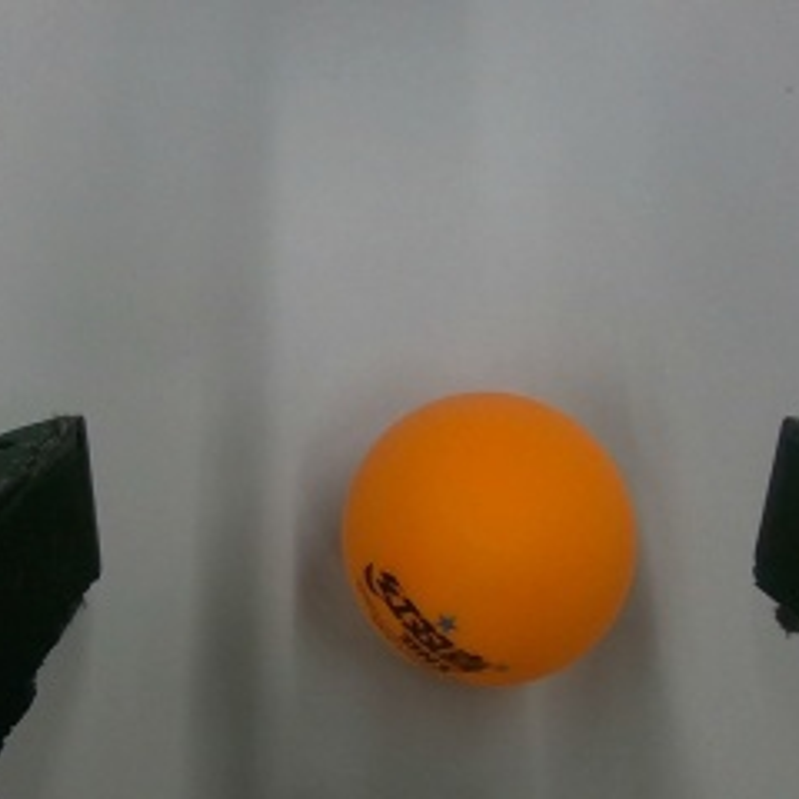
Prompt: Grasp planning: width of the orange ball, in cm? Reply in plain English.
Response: To fit around the orange ball, the fingers should spread 3.8 cm.

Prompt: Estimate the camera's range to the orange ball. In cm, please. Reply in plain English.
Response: In this image, the depth of the orange ball is roughly 8.8 cm.

